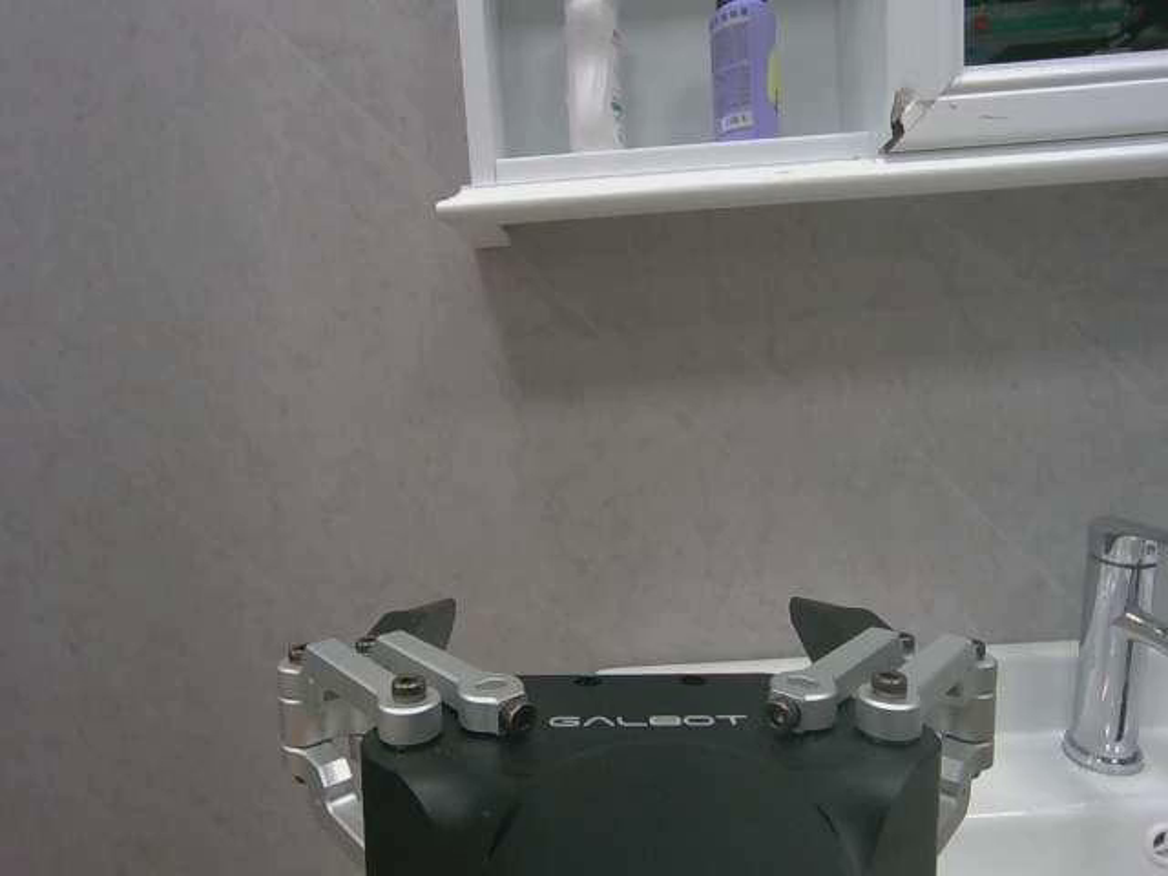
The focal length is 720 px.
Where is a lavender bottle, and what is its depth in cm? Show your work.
Pixel: (749, 31)
Endpoints: (712, 71), (777, 68)
Size in the image = sqrt((777 - 712)**2 + (71 - 68)**2) = 65 px
True size ~ 4.4 cm
Distance from the camera = focal length * true size / size in the image = 720 * 4.4 / 65 = 48.7 cm
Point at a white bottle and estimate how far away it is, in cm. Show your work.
Pixel: (594, 108)
Endpoints: (567, 76), (620, 74)
Size in the image = sqrt((620 - 567)**2 + (76 - 74)**2) = 53 px
True size ~ 3.7 cm
Distance from the camera = focal length * true size / size in the image = 720 * 3.7 / 53 = 50.3 cm
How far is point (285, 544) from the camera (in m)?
0.613
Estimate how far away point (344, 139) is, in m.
0.573
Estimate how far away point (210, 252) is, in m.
0.586
